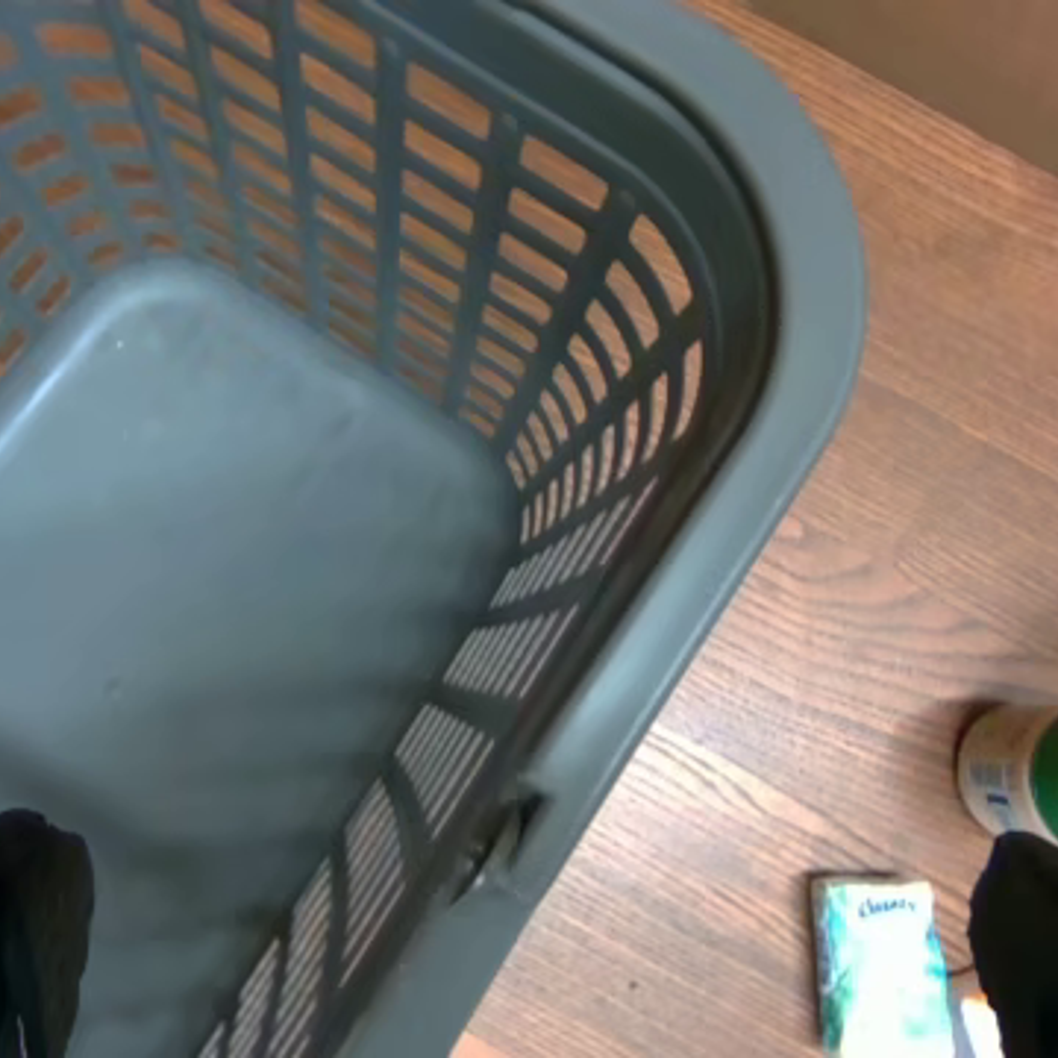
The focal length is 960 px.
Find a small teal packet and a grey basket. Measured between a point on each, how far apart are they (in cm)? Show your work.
Small teal packet: pixel (874, 915), depth ~ 42.0 cm
Grey basket: pixel (218, 357), depth ~ 43.6 cm
Gap in the image plane ~ 38.6 cm
Depth gap = 43.6 - 42.0 = 1.6 cm
Straight-line distance = sqrt(gap in the image plane**2 + depth gap**2) = sqrt(38.6**2 + 1.6**2) = 38.6 cm
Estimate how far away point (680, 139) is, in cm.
20.2
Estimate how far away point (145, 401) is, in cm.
42.9
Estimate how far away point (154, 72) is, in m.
0.30
